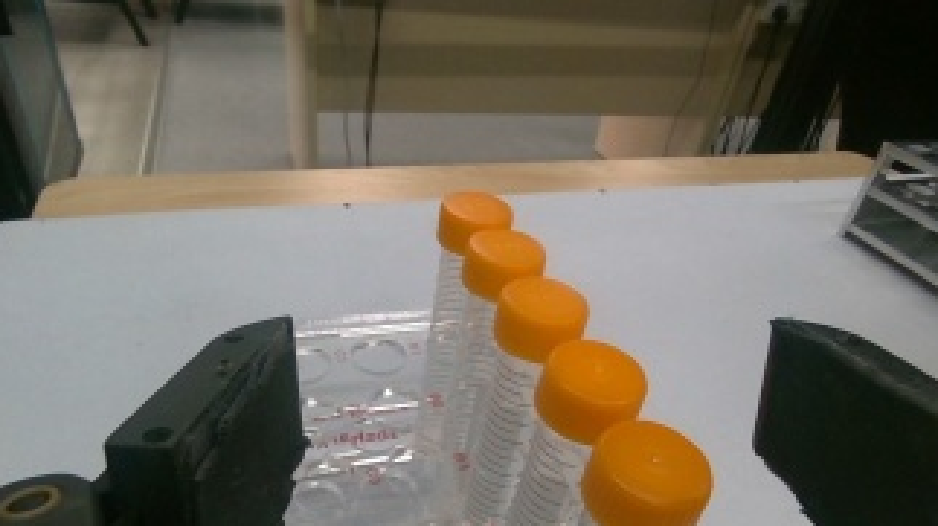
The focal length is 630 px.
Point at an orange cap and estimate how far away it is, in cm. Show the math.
Location: (590, 385)
Edge pixels: (541, 376), (638, 408)
Apparent size = √((638 - 541)² + (408 - 376)²) = 102 px
Actual size ≈ 2.0 cm
Depth = focal length · actual size / apparent size = 630 · 2.0 / 102 = 12.4 cm
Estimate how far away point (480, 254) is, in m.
0.157
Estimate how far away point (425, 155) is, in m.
2.210
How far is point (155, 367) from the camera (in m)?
0.284
